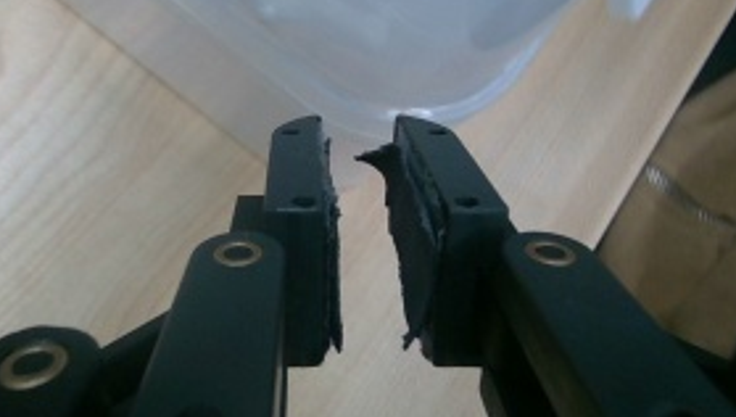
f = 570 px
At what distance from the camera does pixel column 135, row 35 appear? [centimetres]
About 21.1 cm
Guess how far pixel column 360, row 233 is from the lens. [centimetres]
About 24.4 cm
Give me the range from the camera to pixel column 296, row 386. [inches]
About 9.0 in
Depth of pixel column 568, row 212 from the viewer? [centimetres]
About 26.7 cm
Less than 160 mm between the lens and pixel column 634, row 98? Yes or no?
No
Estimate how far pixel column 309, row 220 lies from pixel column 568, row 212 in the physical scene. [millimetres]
About 209 mm
